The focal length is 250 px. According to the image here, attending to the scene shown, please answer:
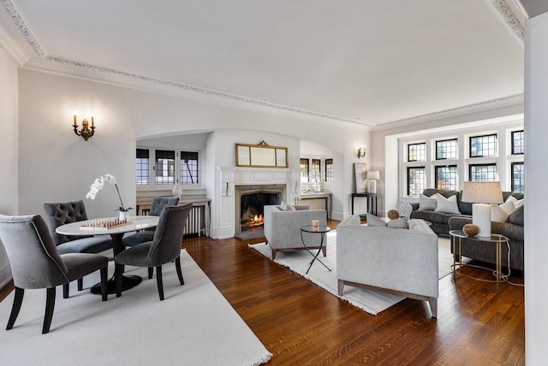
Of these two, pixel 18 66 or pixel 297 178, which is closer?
pixel 18 66

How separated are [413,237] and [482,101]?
466 cm

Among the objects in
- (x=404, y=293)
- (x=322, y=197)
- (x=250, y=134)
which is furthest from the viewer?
(x=322, y=197)

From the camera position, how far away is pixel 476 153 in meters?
6.32

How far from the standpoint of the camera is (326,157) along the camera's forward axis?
7938 mm

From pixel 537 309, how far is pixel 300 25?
9.32 ft

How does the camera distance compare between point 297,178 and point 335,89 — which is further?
point 297,178

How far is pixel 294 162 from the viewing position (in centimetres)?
621

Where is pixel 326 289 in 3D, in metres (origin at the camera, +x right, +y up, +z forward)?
(0.58, -1.18, 2.83)

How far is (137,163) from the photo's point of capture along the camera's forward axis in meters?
5.15

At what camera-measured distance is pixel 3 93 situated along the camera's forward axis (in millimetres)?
2947

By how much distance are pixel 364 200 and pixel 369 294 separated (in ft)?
17.3

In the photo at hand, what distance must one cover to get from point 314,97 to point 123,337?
15.0 feet

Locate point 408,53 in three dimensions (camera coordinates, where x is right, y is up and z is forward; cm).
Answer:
(168, 163, 320)

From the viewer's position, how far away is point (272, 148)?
584cm

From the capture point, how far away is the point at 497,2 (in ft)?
7.49

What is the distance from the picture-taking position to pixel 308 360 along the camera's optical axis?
69.4 inches

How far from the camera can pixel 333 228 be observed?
611cm

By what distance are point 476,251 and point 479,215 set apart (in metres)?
0.78

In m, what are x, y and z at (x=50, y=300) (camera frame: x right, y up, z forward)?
(-1.83, -0.96, 2.08)

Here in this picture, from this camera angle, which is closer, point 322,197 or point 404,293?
point 404,293

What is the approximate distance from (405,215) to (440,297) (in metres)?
3.52

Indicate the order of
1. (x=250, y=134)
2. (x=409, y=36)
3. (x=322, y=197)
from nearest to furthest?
(x=409, y=36), (x=250, y=134), (x=322, y=197)
